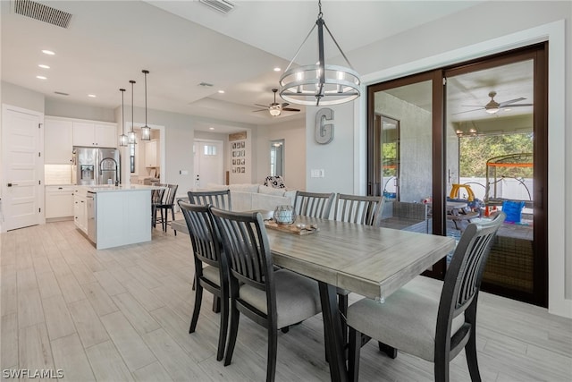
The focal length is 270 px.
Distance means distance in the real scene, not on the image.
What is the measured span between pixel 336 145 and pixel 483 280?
2.26 metres

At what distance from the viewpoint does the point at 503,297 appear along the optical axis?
262 cm

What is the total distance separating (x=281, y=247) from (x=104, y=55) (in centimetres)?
424

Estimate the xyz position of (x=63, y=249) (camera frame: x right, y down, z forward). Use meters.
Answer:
(-3.43, 0.89, 4.20)

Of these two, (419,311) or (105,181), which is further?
(105,181)

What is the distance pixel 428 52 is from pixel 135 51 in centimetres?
375

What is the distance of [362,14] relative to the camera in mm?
2771

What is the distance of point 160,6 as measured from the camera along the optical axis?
2566 mm

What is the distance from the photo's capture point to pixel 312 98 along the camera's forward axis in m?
3.99

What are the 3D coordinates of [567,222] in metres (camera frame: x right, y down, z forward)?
(2.29, 0.25, 2.22)

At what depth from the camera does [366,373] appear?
5.30 feet

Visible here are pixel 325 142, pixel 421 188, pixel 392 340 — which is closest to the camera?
pixel 392 340

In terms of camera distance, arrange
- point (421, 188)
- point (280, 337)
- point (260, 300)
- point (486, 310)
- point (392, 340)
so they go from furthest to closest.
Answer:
point (421, 188)
point (486, 310)
point (280, 337)
point (260, 300)
point (392, 340)

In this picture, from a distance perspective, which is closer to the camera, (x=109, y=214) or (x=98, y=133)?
(x=109, y=214)

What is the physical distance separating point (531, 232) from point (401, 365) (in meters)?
1.85

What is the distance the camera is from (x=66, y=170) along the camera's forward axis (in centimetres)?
689

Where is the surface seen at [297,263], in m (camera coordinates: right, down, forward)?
(0.06, 0.36, 1.36)

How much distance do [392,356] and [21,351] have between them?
2.43m

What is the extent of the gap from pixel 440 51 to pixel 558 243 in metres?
2.07

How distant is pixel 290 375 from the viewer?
1.61 metres

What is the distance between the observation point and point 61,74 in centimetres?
480

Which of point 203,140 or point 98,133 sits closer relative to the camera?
point 98,133

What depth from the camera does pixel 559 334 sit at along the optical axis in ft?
6.57
